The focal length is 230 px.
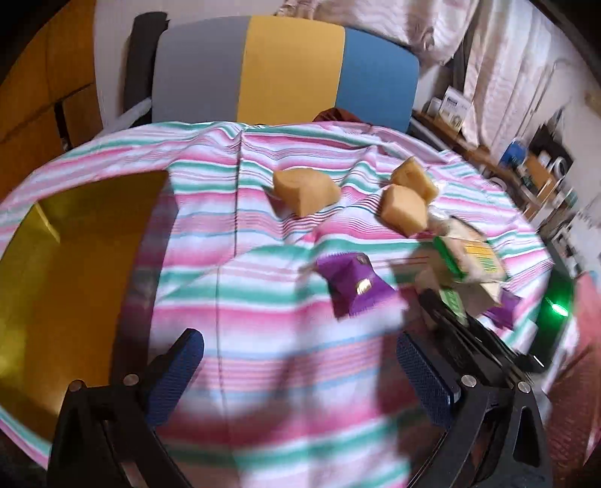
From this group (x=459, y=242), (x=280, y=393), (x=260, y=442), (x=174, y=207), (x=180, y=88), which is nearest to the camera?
(x=260, y=442)

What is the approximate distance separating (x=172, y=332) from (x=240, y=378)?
0.214 feet

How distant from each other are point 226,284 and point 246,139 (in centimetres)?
28.5

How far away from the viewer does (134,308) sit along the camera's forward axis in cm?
13.2

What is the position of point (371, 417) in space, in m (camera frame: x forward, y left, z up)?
(0.144, -0.057, -0.121)

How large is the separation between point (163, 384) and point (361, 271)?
0.161m

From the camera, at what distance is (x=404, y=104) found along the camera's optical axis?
0.769 meters

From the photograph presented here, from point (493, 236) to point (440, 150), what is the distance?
1.681 feet

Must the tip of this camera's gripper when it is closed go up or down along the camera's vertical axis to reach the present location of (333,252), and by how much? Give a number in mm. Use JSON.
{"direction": "up", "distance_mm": 44}

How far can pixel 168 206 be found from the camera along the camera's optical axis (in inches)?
8.15

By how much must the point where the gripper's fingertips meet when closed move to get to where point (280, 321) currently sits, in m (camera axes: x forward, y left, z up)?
(0.058, 0.015, -0.015)

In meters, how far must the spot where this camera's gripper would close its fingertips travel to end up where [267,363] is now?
0.058

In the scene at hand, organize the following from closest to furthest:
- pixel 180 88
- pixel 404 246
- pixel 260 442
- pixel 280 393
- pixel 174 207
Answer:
pixel 260 442 < pixel 280 393 < pixel 174 207 < pixel 404 246 < pixel 180 88

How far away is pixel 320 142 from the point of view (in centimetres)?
39.1

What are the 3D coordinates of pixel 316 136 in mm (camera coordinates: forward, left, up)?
(387, -33, 237)

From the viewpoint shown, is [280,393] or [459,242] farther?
[459,242]

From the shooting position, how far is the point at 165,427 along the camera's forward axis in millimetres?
114

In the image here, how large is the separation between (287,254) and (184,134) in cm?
33.9

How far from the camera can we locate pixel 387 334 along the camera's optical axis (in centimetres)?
19.0

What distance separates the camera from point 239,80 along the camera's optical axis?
64.1 cm

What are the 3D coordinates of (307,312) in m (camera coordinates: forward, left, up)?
(0.193, -0.008, -0.042)

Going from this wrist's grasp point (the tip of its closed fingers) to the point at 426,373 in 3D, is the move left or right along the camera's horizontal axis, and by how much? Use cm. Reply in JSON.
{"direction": "right", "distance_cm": 5.1}

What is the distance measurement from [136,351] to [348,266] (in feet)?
0.599

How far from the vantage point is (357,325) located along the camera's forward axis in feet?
0.628

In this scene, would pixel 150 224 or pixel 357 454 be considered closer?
pixel 357 454

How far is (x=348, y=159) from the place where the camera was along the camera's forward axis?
1.221 ft

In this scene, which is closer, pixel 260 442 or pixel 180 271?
pixel 260 442
